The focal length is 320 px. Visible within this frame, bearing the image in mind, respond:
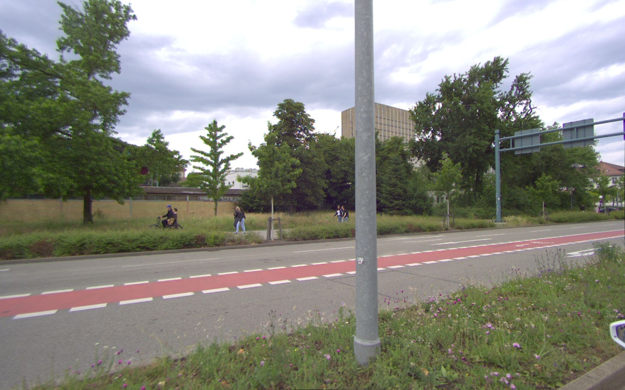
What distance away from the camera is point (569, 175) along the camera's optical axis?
46.0m

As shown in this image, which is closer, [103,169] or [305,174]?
[103,169]

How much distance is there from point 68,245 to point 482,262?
14312mm

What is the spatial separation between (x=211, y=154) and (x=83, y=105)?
872 cm

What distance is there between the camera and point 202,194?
34.9 metres

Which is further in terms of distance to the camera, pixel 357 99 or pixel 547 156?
pixel 547 156

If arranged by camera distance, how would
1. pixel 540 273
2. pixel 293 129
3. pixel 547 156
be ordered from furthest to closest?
pixel 547 156 > pixel 293 129 > pixel 540 273

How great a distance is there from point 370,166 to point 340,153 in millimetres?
34598

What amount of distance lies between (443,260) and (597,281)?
407 centimetres

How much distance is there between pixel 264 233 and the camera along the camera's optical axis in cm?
1908

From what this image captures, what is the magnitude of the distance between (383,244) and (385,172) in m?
23.3

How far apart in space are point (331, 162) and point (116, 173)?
76.1 ft

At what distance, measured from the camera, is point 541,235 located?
16.5 meters

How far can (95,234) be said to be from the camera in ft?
40.9

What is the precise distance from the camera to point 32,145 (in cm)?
1678

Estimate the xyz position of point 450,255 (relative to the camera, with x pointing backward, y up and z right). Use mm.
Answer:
(-10148, -1785, 4298)

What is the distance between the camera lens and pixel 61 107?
16.8 meters

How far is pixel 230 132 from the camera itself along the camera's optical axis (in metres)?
24.5

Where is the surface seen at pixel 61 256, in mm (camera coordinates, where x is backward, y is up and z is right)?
(-11437, -2029, -9065)

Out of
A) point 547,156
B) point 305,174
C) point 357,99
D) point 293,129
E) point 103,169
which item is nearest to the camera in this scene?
point 357,99

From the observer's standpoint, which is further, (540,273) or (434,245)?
(434,245)

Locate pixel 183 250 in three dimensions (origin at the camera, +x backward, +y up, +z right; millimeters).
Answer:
(-12812, -2057, -5264)

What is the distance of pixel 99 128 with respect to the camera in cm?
2184
